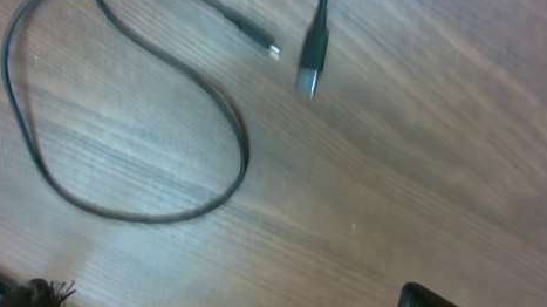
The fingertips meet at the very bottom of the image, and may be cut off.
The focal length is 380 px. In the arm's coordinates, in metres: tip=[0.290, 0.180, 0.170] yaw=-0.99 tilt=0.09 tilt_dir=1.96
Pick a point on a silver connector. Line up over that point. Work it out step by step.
Silver connector: pixel (309, 74)
Where the gripper would land: (256, 106)
Gap right in the image ≈ 0.033 m
Gap up in the image ≈ 0.024 m
Image right, in the arm's axes = (cos(yaw), sin(yaw)) = (cos(-0.99), sin(-0.99)) = (0.549, -0.836)
Image up, in the arm's axes = (-sin(yaw), cos(yaw)) = (0.836, 0.549)
Move = gap right × image right + gap up × image up = 0.033 × (0.549, -0.836) + 0.024 × (0.836, 0.549) = (0.038, -0.014) m
New position = tip + move = (0.290, 0.180) + (0.038, -0.014) = (0.328, 0.166) m
Distance to move = √(0.038² + (-0.014)²) = 0.040 m
Already lined up (within 0.02 m)? 0.040 ≥ 0.02, so no
